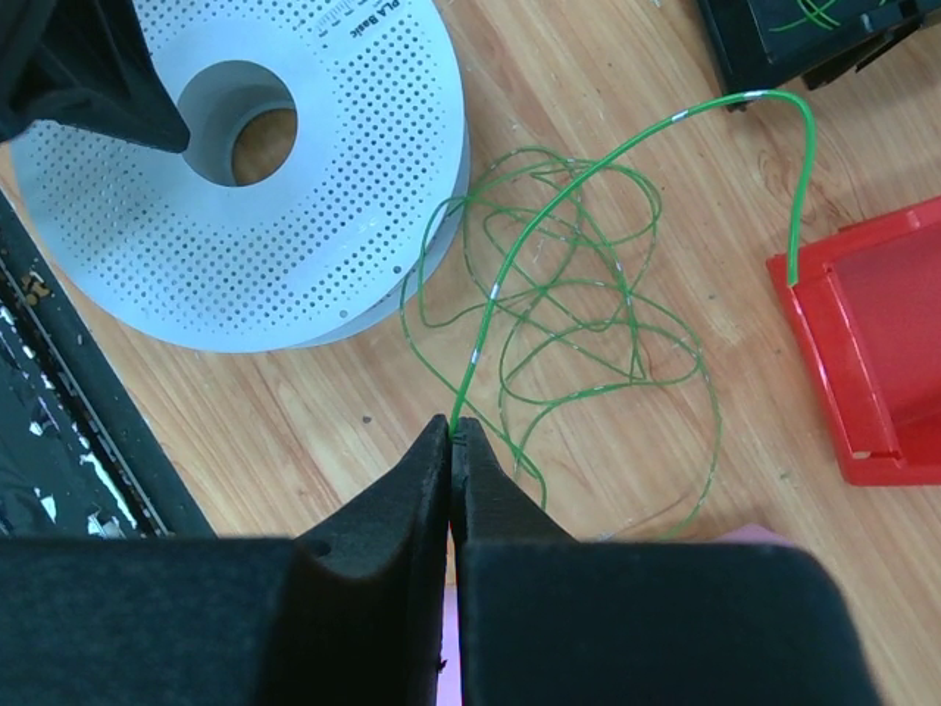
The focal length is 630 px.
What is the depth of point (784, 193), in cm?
33.3
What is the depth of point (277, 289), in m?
0.27
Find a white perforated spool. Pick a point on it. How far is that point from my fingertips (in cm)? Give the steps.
Where the fingertips would meet: pixel (457, 432), depth: about 14.9 cm
White perforated spool: pixel (260, 265), depth: about 27.3 cm
Ahead = object depth - fingertip depth = 27.3 - 14.9 = 12.4 cm
Right of the fingertips: about -9.0 cm
Down from the fingertips: about -5.6 cm
Total distance = sqrt(ahead^2 + right^2 + down^2) = sqrt(12.4^2 + (-9.0)^2 + (-5.6)^2) = 16.3 cm
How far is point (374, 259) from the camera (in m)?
0.27
